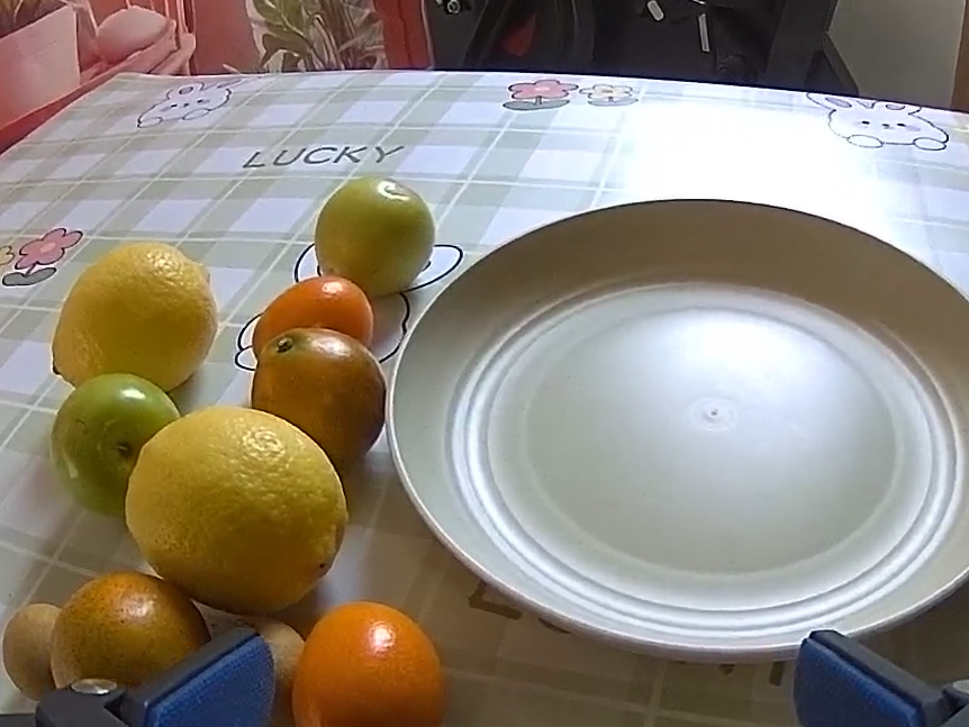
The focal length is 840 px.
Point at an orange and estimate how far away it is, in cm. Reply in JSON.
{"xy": [369, 684], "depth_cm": 17.2}
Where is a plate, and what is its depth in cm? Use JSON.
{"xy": [929, 319], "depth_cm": 26.3}
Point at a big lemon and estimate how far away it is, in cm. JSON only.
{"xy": [237, 509], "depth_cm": 19.4}
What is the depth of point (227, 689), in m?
0.111
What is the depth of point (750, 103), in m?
0.442
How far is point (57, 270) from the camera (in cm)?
37.8
